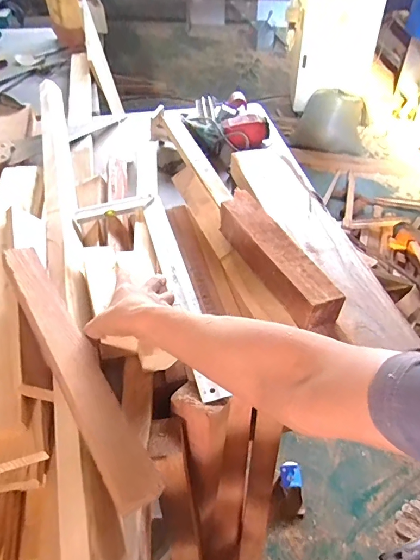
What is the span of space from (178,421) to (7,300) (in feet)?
1.07

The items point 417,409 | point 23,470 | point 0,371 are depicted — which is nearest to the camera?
point 417,409

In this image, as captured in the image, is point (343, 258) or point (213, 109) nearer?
point (343, 258)

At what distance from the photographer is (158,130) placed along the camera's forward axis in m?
1.33

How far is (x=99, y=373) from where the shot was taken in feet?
1.72

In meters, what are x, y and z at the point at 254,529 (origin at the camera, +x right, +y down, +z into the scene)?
(0.077, 0.436, 0.683)

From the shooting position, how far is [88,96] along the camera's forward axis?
1.58 metres

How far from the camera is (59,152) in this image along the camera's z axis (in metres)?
1.03

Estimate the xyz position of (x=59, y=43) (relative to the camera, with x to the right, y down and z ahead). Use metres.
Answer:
(-0.642, -1.007, 1.968)

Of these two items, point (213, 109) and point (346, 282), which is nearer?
point (346, 282)

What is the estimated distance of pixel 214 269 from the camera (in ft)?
2.56

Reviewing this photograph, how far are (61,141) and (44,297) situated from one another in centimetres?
64.7

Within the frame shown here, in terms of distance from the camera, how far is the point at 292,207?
0.85 metres

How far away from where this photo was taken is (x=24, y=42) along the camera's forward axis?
6.395ft

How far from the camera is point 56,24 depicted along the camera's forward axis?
6.349ft

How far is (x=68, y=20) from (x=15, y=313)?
1.71 meters

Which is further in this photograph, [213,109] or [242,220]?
[213,109]

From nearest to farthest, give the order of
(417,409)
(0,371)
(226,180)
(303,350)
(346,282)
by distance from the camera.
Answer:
(417,409) < (303,350) < (0,371) < (346,282) < (226,180)

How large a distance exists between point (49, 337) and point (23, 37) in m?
1.90

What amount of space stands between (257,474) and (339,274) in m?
0.38

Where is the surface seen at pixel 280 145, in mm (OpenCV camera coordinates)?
(228, -419, 1362)

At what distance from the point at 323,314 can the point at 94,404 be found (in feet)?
1.10

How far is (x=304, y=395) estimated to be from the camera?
0.32 meters
